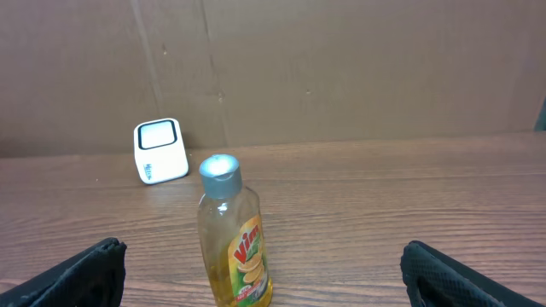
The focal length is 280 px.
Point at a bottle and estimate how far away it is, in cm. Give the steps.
Location: (230, 229)
Endpoints: (200, 237), (261, 227)
Apparent size = sqrt((261 - 200)^2 + (237 - 227)^2) = 62 px
True size: about 5.1 cm
Depth = focal length * true size / apparent size = 280 * 5.1 / 62 = 23.0 cm
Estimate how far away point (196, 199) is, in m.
0.47
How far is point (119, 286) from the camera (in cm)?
9.2
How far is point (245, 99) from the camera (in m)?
0.61
